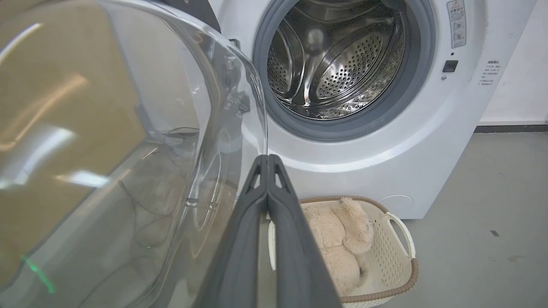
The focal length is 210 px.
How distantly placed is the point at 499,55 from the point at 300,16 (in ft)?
1.685

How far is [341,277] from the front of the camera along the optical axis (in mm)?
447

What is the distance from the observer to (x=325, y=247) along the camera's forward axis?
0.479m

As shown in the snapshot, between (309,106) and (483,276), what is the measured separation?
0.718 meters

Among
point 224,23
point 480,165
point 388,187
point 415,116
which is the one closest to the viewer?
point 224,23

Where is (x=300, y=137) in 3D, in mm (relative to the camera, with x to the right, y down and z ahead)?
(66, -27, 494)

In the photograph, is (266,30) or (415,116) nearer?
(266,30)

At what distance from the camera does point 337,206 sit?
515 millimetres

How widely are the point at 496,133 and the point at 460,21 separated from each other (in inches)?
40.03

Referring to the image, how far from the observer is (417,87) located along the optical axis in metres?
0.407

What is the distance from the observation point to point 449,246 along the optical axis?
22.70 inches

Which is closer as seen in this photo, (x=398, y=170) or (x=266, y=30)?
(x=266, y=30)

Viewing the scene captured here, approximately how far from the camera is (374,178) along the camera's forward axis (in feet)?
1.740

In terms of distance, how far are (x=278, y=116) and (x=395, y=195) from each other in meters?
0.391

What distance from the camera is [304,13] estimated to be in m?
0.654

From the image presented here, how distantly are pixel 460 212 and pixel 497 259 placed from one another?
0.524ft

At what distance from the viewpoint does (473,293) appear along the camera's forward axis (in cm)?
47.5

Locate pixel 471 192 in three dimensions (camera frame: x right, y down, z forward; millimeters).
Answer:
(711, 159, 718)

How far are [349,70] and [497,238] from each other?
0.690 metres

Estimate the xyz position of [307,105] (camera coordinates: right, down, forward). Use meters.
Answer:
(0.137, -0.172, 0.831)

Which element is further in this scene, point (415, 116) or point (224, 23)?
point (415, 116)

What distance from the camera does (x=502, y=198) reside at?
0.684 meters

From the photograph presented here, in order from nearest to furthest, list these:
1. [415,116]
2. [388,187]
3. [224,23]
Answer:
[224,23] < [415,116] < [388,187]
